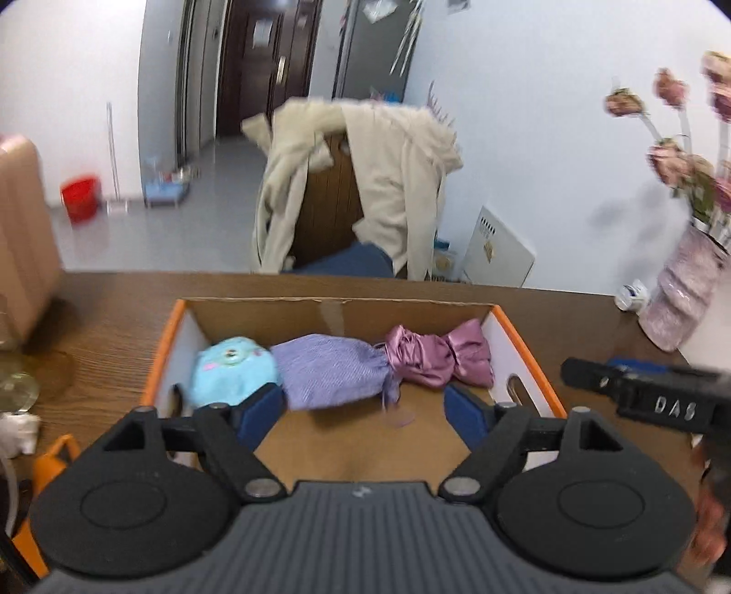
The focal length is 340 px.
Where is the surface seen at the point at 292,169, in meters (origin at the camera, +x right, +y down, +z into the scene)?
(-0.181, -0.344, 0.811)

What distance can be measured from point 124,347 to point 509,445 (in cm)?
37.8

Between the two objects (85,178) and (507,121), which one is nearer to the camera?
(507,121)

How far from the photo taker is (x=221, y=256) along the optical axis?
70.94 inches

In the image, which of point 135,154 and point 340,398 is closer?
point 340,398

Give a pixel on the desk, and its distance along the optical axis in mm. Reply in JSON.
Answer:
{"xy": [105, 329], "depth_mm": 319}

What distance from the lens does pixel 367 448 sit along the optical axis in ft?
0.91

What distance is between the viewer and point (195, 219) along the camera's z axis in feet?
6.87

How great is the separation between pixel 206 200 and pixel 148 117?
0.85 metres

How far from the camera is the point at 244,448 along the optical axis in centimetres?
7.4

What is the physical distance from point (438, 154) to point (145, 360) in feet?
2.74

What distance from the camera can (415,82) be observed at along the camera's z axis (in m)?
2.10

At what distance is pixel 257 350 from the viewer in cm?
29.8

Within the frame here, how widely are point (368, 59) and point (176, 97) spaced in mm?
1760

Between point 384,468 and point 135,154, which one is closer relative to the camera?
point 384,468

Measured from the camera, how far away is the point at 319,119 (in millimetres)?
789

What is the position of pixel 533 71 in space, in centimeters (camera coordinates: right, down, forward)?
(62.1, -85.5, 91.9)

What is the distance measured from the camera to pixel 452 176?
5.360 ft
